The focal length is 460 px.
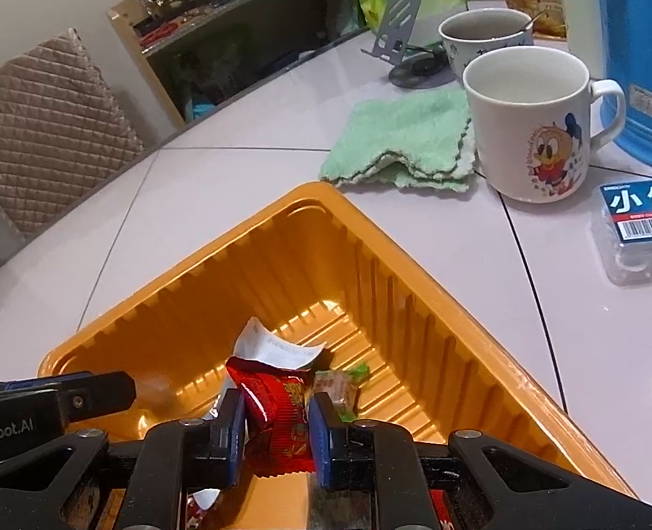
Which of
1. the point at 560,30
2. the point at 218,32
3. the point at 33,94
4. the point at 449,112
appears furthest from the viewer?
the point at 218,32

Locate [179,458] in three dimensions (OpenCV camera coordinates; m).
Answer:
(-0.026, 0.035, 0.076)

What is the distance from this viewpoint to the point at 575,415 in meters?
0.201

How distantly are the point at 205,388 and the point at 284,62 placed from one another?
114.2cm

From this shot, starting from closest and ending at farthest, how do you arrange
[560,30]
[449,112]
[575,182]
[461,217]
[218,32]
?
1. [575,182]
2. [461,217]
3. [449,112]
4. [560,30]
5. [218,32]

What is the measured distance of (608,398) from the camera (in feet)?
0.651

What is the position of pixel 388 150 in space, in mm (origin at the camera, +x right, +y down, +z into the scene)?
(47, -83, 331)

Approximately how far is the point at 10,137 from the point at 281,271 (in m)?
1.034

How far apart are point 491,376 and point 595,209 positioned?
18.3 centimetres

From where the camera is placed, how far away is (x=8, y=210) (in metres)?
0.998

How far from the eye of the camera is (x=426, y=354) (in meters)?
0.208

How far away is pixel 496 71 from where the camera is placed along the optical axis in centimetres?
28.3

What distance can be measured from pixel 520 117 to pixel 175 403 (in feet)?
0.900

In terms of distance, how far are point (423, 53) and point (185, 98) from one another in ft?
2.474

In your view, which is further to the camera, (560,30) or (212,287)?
(560,30)

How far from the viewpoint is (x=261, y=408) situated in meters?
0.124

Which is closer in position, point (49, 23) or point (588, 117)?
point (588, 117)

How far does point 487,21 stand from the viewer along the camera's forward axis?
14.97 inches

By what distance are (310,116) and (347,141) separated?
120 millimetres

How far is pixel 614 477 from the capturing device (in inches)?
4.71

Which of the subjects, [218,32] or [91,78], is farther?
[218,32]

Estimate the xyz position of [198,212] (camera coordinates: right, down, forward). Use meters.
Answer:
(-0.120, -0.051, 0.431)

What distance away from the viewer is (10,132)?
3.026 feet
